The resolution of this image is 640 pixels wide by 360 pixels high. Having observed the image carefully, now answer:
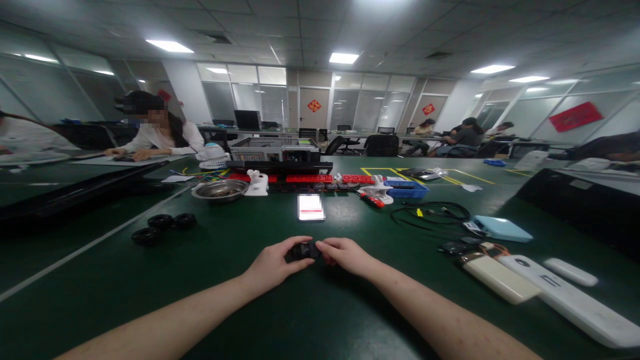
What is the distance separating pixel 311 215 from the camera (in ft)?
1.532

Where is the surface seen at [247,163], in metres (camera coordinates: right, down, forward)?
(-0.344, -0.122, 0.768)

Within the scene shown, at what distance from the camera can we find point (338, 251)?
26.0cm

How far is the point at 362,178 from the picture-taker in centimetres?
66.4

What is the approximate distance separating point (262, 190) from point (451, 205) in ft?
2.274

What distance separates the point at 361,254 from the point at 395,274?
57 mm

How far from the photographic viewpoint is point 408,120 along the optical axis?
5817 millimetres

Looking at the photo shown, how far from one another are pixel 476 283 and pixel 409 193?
356mm

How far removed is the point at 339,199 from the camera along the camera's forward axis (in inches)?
22.90

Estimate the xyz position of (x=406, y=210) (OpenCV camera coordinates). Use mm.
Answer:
(293, 125, 514)

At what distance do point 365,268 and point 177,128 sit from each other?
1669 mm

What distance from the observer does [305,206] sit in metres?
0.511

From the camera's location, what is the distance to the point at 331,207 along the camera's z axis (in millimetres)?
522

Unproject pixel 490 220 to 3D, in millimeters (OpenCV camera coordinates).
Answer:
(507, 149, 455)

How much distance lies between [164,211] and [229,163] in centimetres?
27.3

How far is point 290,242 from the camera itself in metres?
0.271

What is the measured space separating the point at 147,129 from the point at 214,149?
90.2 centimetres

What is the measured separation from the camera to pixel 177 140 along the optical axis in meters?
1.203
